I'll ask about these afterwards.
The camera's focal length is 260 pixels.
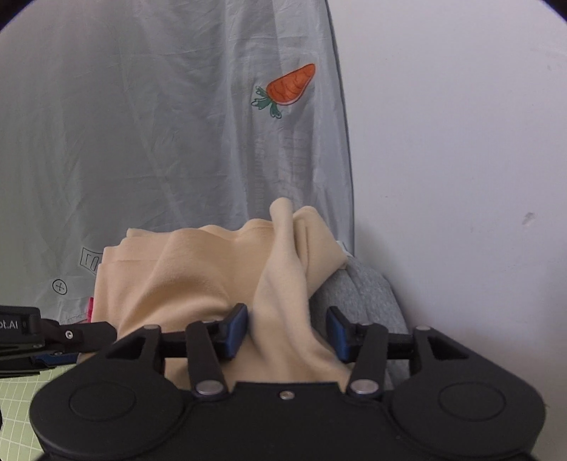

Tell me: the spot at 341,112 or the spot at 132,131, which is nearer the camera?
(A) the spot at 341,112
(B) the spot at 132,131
A

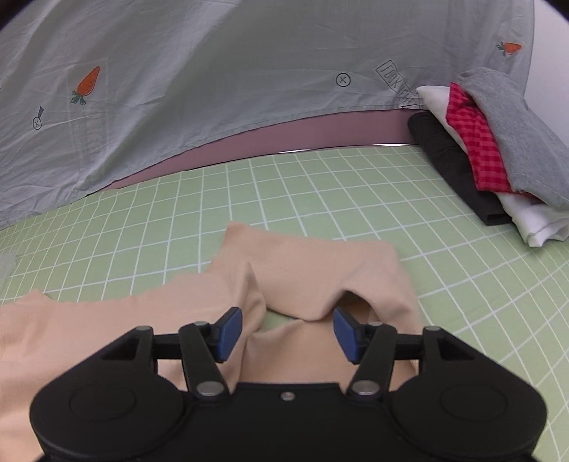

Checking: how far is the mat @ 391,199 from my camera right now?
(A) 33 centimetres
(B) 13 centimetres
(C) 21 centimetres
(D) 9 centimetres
A

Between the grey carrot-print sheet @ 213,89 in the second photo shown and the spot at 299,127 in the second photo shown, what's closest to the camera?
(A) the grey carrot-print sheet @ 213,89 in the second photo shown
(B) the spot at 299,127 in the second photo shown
A

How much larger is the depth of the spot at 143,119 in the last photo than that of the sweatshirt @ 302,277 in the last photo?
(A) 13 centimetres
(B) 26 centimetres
A

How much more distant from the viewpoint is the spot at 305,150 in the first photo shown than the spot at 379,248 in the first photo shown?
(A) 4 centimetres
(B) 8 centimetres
A

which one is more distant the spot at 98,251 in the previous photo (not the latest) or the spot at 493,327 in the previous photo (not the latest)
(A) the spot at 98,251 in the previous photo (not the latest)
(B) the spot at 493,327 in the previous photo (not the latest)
A

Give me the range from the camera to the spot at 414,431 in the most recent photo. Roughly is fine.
4 centimetres

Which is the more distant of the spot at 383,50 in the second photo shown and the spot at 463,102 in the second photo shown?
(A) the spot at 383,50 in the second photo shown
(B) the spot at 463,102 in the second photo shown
A

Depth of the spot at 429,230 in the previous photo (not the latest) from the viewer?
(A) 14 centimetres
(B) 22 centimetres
A

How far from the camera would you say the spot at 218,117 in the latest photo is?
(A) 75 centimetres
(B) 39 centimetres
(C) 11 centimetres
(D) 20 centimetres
B

